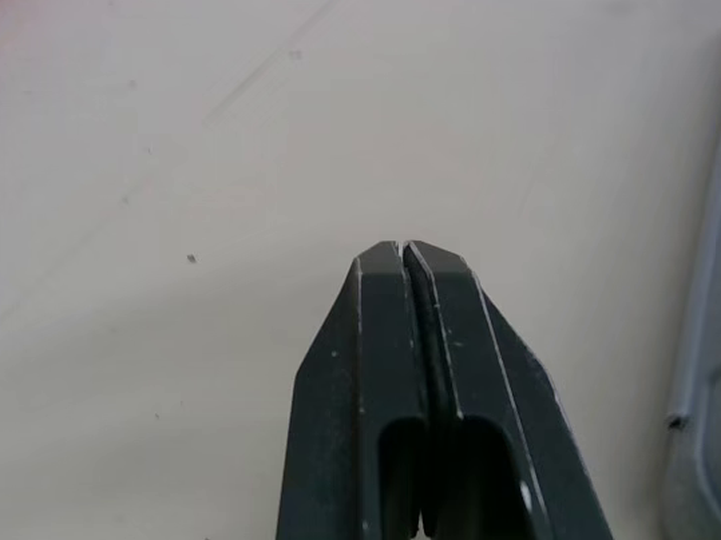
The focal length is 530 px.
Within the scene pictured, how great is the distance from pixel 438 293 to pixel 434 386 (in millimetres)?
14

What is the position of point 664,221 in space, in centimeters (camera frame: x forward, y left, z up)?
(12.0, -7.1, 1.1)

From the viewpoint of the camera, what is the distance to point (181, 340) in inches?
5.21

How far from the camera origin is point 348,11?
0.25 m

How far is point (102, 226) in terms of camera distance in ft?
0.57

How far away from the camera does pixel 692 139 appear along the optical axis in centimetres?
13.5

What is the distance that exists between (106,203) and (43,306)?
4.4cm

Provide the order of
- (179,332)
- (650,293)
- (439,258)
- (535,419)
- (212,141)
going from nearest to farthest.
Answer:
(535,419) < (439,258) < (650,293) < (179,332) < (212,141)

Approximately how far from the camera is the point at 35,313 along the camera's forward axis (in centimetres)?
15.1

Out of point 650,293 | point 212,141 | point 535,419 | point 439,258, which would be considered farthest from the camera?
point 212,141

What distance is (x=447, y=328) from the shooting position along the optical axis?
6.5 centimetres

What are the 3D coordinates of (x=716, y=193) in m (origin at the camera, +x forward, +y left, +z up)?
(0.117, -0.082, 0.018)

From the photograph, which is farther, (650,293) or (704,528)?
(650,293)

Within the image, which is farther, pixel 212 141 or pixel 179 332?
pixel 212 141

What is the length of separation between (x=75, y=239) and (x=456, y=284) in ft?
0.48

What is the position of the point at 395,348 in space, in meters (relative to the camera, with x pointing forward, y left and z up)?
(0.063, -0.004, -0.009)

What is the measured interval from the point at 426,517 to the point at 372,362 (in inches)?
0.86

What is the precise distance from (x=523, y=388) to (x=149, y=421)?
3.54 inches

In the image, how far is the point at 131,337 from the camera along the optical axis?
0.14 meters

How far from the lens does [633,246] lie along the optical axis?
117mm

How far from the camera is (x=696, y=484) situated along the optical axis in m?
0.07

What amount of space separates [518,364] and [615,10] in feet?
0.61

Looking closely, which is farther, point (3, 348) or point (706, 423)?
point (3, 348)
